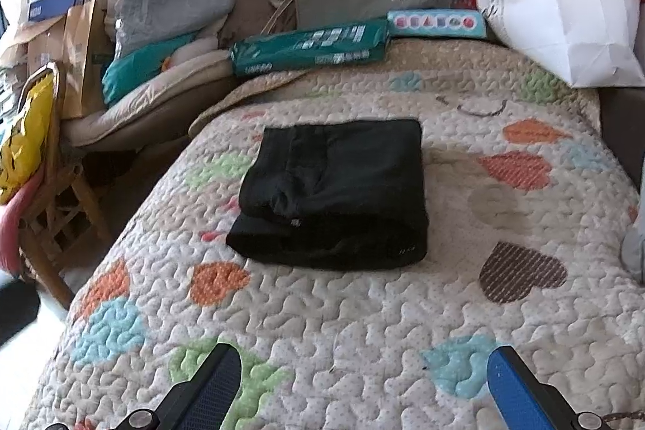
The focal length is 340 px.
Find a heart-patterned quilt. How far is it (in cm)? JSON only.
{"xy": [368, 315], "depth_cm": 26.4}
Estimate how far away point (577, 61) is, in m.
0.41
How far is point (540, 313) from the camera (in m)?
0.24
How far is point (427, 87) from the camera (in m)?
0.58
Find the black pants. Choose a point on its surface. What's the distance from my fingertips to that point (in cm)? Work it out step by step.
Where the fingertips would meet: pixel (366, 346), depth: about 12.9 cm
Black pants: pixel (332, 198), depth: about 26.8 cm
Forward = object depth - fingertip depth = 26.8 - 12.9 = 13.9 cm
Right of the fingertips: about -2.6 cm
Down from the fingertips: about -7.9 cm
Straight-line distance = sqrt(forward^2 + right^2 + down^2) = sqrt(13.9^2 + (-2.6)^2 + (-7.9)^2) = 16.2 cm
